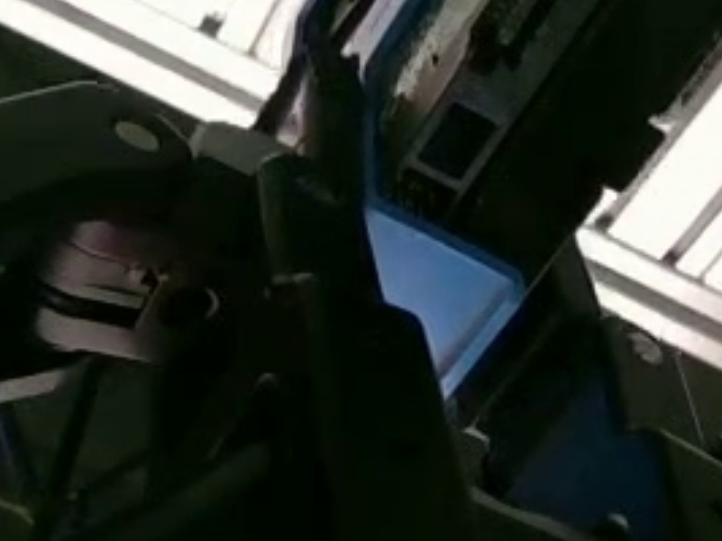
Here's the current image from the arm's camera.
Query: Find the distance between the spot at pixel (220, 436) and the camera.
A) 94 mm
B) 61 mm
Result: A
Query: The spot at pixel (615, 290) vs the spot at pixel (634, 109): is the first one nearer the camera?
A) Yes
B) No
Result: B
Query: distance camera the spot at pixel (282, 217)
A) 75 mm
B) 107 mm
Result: B
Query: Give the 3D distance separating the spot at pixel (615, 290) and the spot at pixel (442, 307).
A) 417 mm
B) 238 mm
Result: A
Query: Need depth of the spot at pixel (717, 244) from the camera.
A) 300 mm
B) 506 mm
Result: B
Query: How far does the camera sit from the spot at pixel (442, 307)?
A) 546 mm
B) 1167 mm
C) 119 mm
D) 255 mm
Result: C
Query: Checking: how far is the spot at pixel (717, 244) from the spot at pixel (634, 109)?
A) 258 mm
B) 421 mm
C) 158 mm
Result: B
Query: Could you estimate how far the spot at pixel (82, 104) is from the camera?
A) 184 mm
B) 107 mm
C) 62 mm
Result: B
